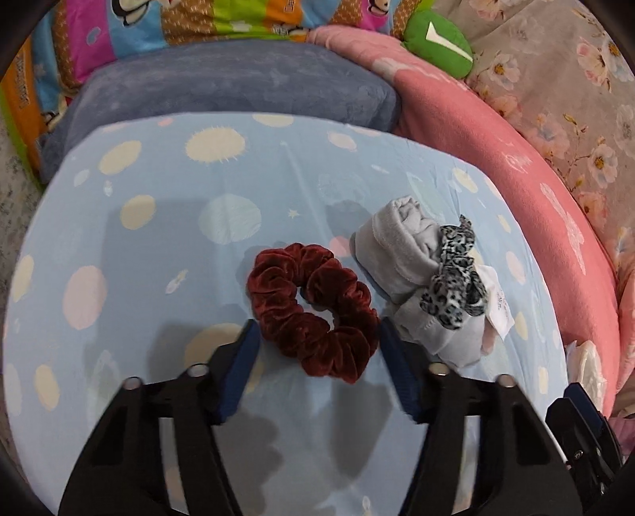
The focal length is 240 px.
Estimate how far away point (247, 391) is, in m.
0.118
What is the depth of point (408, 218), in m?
0.140
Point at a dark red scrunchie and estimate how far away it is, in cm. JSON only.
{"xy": [340, 351], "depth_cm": 11.9}
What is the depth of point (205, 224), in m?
0.162
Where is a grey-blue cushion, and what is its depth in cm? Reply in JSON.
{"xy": [289, 77], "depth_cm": 36.0}
